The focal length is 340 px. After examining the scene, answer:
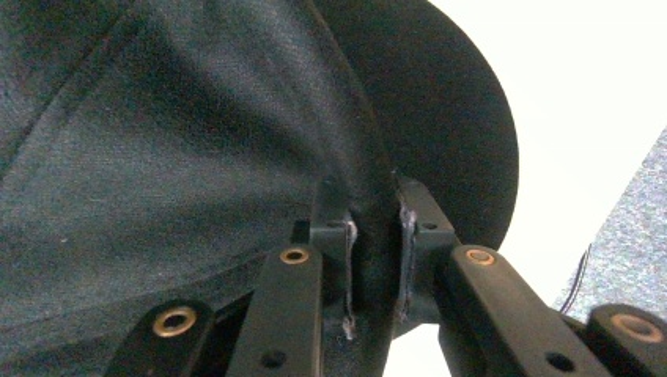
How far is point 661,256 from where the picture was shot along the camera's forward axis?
2.999 ft

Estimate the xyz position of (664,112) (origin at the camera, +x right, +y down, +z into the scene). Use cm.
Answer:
(22.1, -5.1, 22.7)

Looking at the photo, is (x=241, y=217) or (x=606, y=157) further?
(x=606, y=157)

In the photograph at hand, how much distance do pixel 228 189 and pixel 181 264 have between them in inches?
1.65

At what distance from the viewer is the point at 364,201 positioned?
9.0cm

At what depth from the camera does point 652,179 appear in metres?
0.891

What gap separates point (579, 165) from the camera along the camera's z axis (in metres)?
0.241

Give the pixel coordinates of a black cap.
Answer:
(195, 142)

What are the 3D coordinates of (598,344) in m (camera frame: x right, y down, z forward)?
(0.045, 0.026, 0.057)

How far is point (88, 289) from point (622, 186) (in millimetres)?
332

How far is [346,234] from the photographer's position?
0.081 metres

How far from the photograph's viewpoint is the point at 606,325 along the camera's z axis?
5.6cm

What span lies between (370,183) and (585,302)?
116.6cm

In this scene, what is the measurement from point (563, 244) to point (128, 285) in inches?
11.08

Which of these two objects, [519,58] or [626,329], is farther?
[519,58]

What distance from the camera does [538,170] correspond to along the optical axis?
24.6 cm

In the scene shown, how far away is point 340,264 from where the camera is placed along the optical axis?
0.269ft

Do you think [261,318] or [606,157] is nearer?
[261,318]
